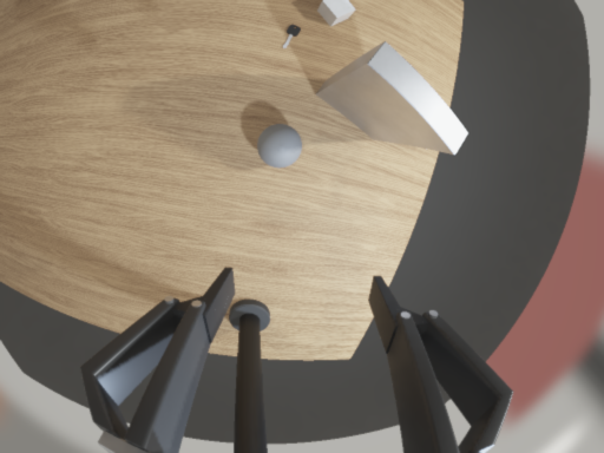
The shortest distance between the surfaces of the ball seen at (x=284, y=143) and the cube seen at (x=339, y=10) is 0.197 metres.
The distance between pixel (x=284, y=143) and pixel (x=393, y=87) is 0.171 metres.
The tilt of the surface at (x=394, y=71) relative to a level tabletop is 0°.
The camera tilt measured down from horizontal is 66°.
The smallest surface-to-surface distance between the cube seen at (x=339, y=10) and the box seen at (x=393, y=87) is 0.104 metres.
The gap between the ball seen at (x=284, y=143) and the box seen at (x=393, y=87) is 0.070 metres.
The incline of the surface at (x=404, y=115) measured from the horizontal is 90°.
